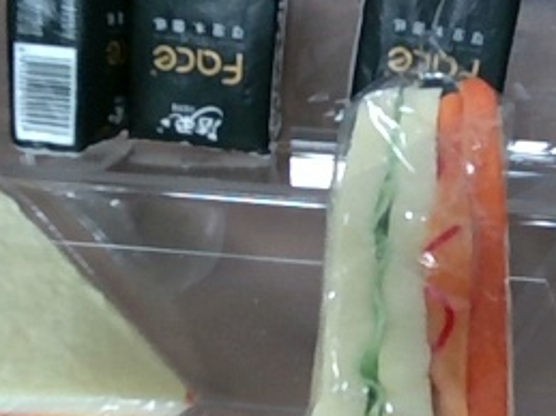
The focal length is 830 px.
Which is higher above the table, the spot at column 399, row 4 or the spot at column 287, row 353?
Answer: The spot at column 399, row 4 is higher.
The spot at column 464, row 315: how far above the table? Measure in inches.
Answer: Its height is 8.3 in.
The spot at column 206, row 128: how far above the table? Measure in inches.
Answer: Its height is 4.7 in.
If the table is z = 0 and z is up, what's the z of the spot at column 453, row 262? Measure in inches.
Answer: Its height is 8.0 in.
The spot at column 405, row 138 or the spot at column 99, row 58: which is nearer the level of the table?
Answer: The spot at column 99, row 58 is lower.
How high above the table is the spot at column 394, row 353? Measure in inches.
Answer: It's 8.6 in up.
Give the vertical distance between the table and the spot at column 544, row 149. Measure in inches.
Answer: It's 0.0 in up.
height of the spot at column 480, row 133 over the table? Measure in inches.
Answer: It's 6.9 in up.
